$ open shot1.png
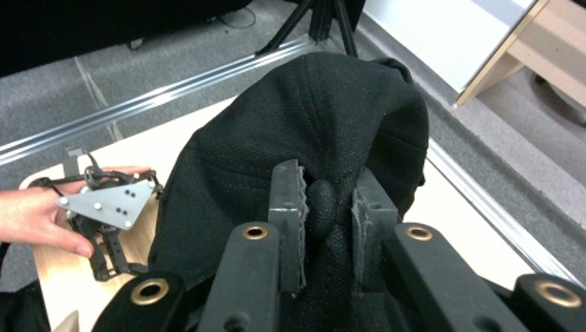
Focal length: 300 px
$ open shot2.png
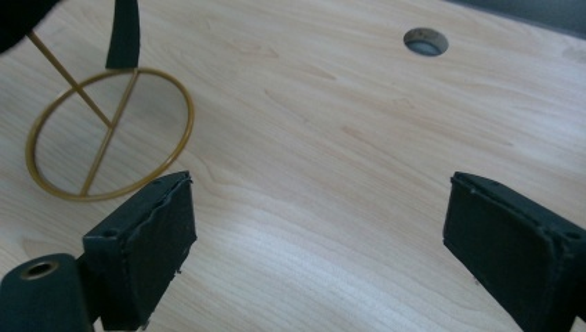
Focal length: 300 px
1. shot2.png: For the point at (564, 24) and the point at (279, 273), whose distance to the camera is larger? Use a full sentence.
Given the point at (564, 24) and the point at (279, 273), the farther one from the lens is the point at (564, 24).
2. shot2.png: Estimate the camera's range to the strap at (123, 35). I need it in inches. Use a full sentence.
Along the camera's viewing axis, the strap at (123, 35) is 5.9 inches out.
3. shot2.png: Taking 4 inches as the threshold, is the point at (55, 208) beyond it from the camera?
yes
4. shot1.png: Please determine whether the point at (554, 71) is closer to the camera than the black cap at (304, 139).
no
